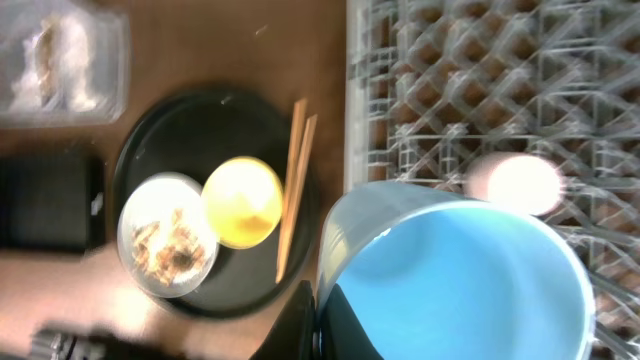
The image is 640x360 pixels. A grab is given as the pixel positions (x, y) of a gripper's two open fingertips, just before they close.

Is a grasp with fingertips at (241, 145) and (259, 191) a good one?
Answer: Yes

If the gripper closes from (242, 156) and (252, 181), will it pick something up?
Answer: Yes

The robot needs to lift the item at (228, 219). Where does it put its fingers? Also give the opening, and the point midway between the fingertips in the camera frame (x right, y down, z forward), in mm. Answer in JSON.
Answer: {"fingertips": [[251, 152], [262, 185]], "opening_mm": 51, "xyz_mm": [-88, -15, 475]}

